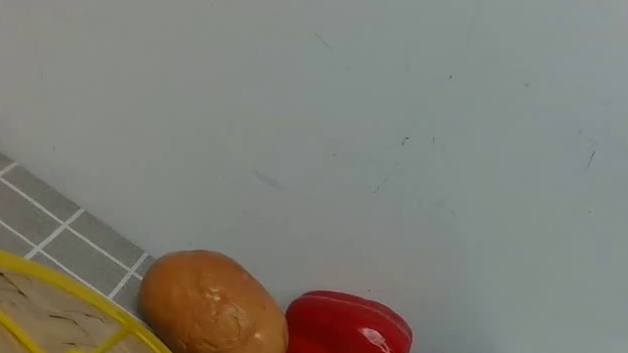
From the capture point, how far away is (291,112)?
1.781 feet

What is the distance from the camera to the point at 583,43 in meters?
0.51

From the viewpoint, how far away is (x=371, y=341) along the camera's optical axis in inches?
21.19

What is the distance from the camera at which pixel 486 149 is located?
542 millimetres

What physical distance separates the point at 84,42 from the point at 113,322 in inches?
6.92

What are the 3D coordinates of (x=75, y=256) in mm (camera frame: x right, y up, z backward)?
(-133, -45, -515)

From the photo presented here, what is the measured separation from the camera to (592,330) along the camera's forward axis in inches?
23.23

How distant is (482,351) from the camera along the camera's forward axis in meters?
0.60

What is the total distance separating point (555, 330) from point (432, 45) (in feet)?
0.70

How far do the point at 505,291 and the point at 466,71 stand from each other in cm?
15.2

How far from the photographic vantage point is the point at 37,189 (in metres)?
0.55

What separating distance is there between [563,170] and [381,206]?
4.49 inches

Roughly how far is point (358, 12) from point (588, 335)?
0.27 metres

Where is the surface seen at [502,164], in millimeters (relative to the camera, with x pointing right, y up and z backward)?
(115, 7, -546)

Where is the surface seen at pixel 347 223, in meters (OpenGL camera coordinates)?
(0.021, -0.030, -0.567)

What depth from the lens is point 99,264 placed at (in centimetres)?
52.4

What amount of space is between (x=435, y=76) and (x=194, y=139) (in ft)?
0.49

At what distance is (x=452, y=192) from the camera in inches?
21.84
